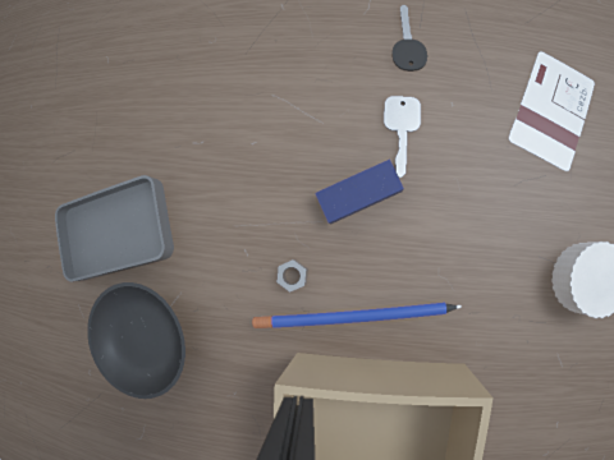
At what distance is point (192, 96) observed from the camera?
1.018ft

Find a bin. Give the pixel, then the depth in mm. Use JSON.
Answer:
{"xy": [389, 422], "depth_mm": 272}

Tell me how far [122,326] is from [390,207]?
0.23 metres

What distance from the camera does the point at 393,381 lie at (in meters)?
0.23

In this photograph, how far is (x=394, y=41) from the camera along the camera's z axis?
0.29m

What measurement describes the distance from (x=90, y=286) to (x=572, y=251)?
1.243ft

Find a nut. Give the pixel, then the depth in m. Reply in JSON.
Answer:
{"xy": [285, 281], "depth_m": 0.284}

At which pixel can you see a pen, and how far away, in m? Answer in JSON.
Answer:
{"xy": [353, 316], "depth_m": 0.275}

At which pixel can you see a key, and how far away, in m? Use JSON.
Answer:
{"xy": [402, 124], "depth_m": 0.281}

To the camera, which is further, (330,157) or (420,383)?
(330,157)

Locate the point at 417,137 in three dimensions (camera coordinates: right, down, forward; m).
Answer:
(0.078, -0.067, 0.282)

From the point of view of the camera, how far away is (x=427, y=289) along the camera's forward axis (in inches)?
10.88

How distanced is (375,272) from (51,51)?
38.0 centimetres

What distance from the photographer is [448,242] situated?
27.6cm

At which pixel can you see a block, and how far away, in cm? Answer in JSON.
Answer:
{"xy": [360, 192], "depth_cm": 27.1}

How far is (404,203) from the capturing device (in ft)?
0.92

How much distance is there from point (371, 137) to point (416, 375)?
166mm

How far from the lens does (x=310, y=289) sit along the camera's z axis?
289 millimetres

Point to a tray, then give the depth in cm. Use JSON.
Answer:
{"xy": [114, 229], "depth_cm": 31.2}

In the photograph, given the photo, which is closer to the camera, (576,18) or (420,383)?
(420,383)

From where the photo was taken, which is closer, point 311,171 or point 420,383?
point 420,383

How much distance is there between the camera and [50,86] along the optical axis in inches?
13.25

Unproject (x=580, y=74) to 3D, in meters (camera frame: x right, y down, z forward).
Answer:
(0.217, -0.126, 0.263)
